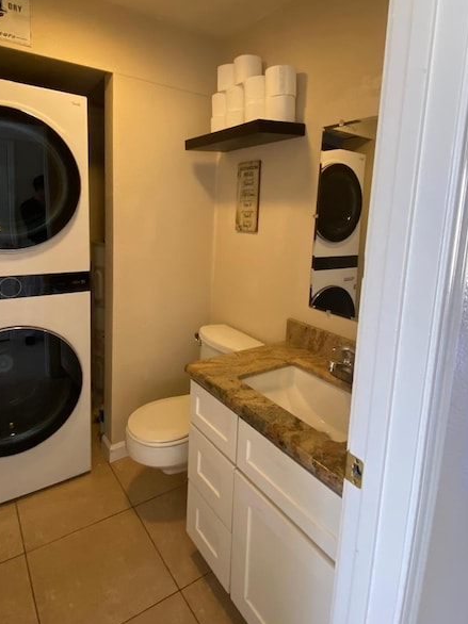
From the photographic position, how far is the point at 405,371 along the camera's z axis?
2.15 feet

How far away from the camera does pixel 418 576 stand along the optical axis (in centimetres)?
79

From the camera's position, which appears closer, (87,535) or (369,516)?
(369,516)

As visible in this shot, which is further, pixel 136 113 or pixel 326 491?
pixel 136 113

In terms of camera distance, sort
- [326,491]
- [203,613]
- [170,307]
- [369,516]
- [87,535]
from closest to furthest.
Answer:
[369,516] → [326,491] → [203,613] → [87,535] → [170,307]

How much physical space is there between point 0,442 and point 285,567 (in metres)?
1.35

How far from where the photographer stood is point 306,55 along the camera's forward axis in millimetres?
1558

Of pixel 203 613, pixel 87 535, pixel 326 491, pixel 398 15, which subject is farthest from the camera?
pixel 87 535

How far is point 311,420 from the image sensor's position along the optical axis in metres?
1.56

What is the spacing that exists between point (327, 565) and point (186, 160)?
186 cm

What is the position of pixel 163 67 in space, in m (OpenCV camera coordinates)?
(-0.38, -1.30, 1.83)

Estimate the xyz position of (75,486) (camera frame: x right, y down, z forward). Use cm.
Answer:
(-83, 88, 206)

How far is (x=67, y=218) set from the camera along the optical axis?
5.47 feet

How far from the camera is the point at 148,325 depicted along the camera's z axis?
218 centimetres

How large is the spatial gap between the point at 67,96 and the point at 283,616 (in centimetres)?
206

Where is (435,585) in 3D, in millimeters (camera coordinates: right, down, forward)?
(413, 555, 894)

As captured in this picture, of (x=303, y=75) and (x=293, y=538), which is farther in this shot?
(x=303, y=75)

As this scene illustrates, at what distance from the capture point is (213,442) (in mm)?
1444

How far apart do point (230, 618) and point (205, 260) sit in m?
1.62

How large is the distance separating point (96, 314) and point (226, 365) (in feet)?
4.16

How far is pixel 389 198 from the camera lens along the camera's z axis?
61 centimetres

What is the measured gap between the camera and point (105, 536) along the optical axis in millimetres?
1794

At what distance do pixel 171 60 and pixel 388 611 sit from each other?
7.40ft
